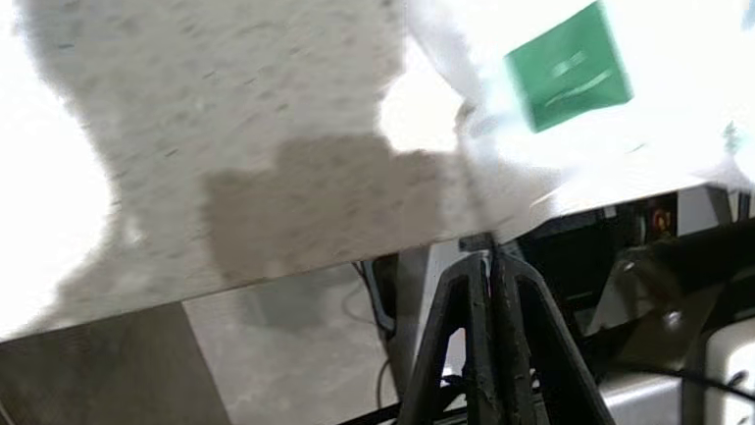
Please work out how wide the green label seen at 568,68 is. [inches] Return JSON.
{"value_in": 1.2}

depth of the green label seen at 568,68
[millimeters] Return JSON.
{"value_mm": 174}

